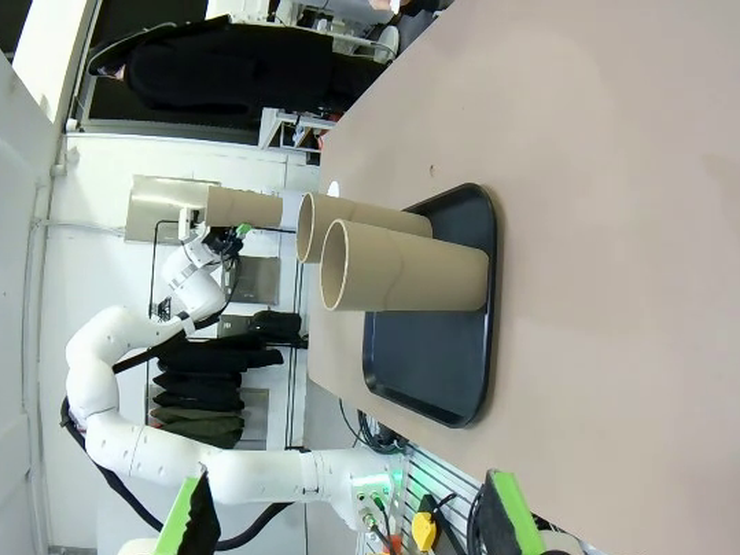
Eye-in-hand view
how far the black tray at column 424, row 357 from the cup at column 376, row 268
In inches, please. 8.5 in.
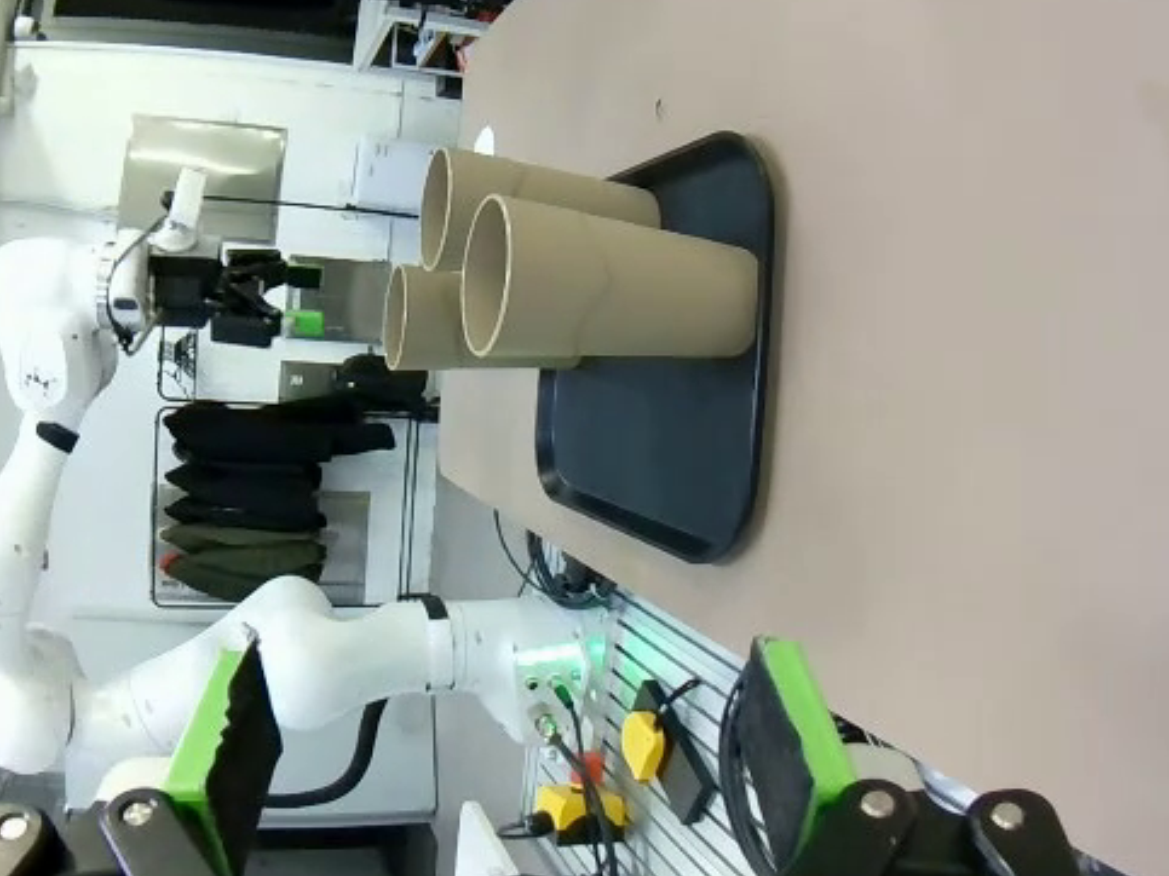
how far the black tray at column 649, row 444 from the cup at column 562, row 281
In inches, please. 8.4 in.
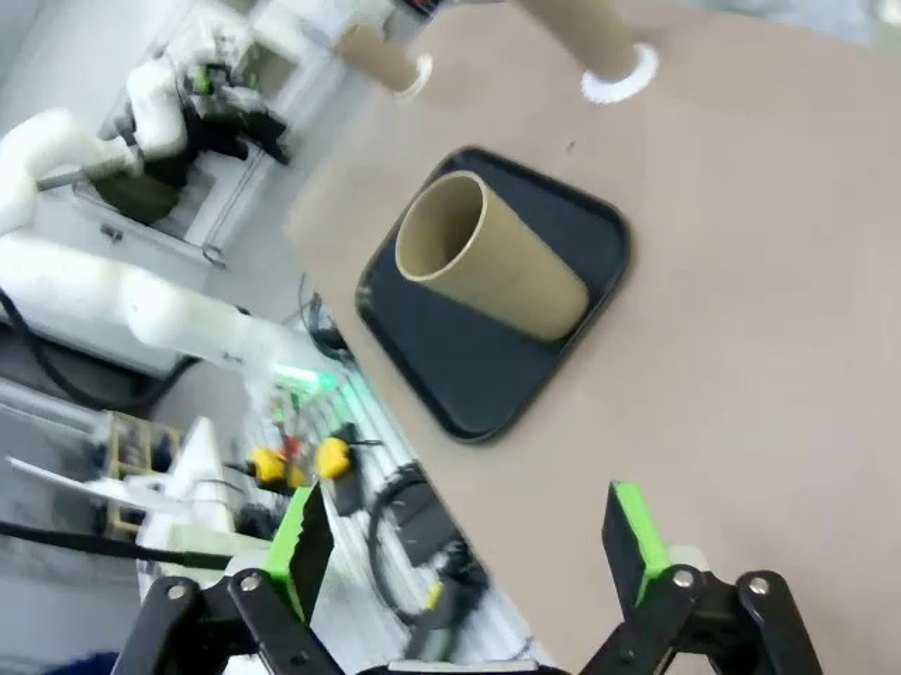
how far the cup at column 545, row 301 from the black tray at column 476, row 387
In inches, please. 5.2 in.
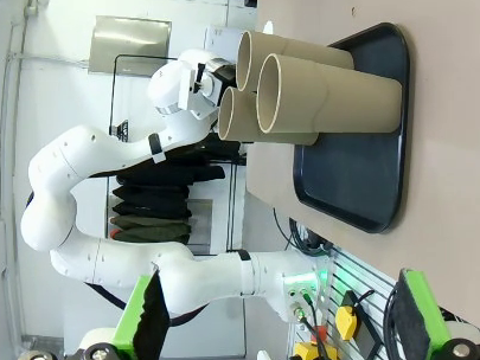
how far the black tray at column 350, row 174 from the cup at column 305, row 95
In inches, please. 8.3 in.
